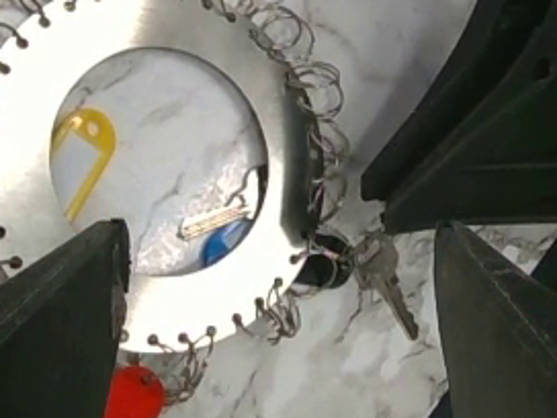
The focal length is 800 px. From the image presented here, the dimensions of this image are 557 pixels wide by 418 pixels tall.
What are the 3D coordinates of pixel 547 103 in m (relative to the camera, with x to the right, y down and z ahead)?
(0.096, -0.038, 0.280)

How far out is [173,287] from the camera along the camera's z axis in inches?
12.10

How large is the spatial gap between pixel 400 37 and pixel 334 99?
0.05 meters

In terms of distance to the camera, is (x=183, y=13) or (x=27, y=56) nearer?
(x=27, y=56)

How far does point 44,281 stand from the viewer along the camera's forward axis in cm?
11.3

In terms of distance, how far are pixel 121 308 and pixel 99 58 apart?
0.17m

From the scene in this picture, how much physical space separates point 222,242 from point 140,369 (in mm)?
58

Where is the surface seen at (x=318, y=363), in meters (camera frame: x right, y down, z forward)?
(0.017, 0.064, 0.342)

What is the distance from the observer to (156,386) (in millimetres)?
295

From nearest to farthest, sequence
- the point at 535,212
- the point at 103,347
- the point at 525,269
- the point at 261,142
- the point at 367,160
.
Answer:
the point at 103,347, the point at 535,212, the point at 261,142, the point at 367,160, the point at 525,269

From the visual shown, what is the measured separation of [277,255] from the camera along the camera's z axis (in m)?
0.33

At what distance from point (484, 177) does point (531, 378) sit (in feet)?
0.71

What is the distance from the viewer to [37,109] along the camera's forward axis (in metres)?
0.28

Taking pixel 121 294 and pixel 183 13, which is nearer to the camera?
pixel 121 294

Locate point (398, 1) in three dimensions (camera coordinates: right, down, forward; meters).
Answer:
(0.057, -0.099, 0.372)

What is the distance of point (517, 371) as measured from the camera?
0.09 meters

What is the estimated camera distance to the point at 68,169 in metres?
0.29

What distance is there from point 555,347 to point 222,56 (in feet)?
0.83

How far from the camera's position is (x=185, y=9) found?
315 millimetres

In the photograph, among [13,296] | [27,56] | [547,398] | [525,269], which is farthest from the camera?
[525,269]

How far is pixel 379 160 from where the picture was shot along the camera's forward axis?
317 mm

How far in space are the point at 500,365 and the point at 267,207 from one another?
0.770ft

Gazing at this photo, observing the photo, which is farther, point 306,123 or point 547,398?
point 306,123
